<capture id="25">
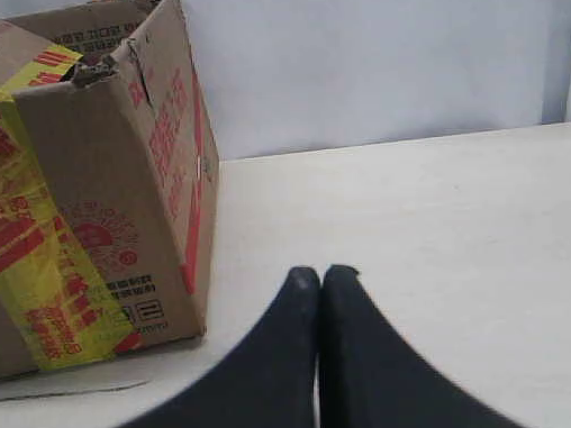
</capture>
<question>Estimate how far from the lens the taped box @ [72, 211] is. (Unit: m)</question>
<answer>0.341 meters.</answer>
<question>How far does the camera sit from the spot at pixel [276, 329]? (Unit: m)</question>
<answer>0.088 meters.</answer>
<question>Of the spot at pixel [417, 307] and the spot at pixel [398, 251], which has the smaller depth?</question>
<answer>The spot at pixel [417, 307].</answer>
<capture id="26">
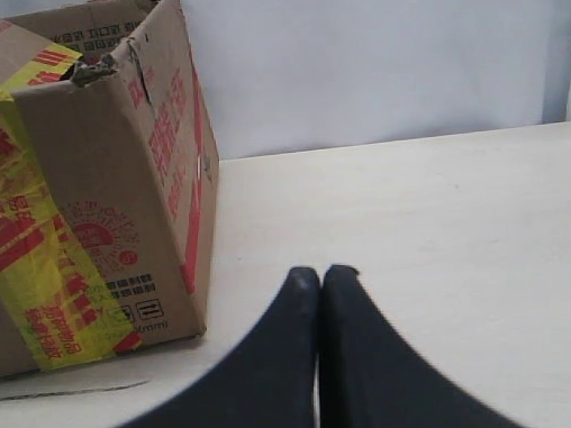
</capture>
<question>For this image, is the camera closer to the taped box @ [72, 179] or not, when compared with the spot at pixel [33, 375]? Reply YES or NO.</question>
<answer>YES.</answer>
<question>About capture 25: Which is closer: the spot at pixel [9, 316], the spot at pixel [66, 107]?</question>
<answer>The spot at pixel [66, 107].</answer>
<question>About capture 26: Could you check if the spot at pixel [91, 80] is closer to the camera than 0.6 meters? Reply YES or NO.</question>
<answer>YES.</answer>
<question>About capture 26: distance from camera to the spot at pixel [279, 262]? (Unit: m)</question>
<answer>0.473 meters.</answer>
